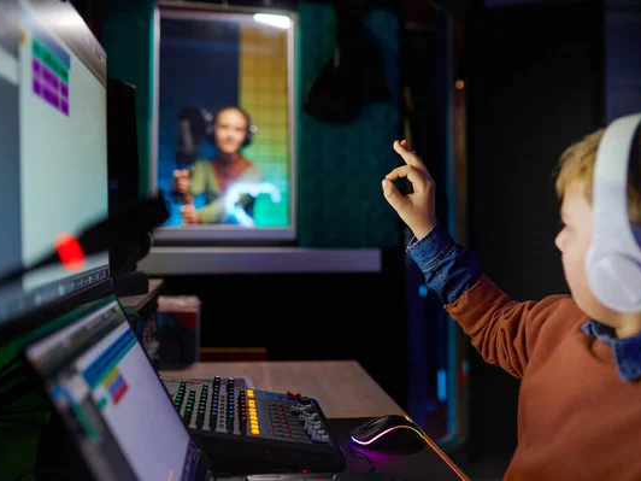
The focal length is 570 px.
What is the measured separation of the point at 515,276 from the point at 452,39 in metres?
1.75

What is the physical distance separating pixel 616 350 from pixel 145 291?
3.97 feet

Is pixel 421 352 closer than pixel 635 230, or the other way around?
pixel 635 230

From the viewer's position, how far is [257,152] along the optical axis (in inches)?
102

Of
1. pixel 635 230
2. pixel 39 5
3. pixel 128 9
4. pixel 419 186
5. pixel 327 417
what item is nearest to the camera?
pixel 635 230

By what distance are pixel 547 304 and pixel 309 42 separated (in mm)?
2063

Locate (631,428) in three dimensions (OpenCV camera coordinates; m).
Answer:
(0.32, 0.19, 0.58)

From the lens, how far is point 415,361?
8.39 feet

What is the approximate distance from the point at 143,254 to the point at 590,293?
1368 mm

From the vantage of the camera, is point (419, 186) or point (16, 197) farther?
point (419, 186)

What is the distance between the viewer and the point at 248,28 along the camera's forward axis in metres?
2.60

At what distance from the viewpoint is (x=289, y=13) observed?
2595 millimetres

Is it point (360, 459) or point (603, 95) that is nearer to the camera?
point (360, 459)

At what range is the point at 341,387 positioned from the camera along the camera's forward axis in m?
1.44

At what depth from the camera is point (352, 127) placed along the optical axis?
101 inches

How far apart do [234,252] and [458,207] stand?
37.4 inches

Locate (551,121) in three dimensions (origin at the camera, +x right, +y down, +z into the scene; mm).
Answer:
(707, -366, 1746)

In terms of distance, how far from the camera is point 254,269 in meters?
2.46

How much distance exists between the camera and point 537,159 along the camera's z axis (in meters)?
1.84

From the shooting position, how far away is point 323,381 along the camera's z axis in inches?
59.5

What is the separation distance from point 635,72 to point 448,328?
4.10ft

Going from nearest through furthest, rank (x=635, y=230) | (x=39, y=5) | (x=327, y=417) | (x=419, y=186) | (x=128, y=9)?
(x=635, y=230), (x=39, y=5), (x=419, y=186), (x=327, y=417), (x=128, y=9)

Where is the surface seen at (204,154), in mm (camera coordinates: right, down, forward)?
(-515, -379, 2536)
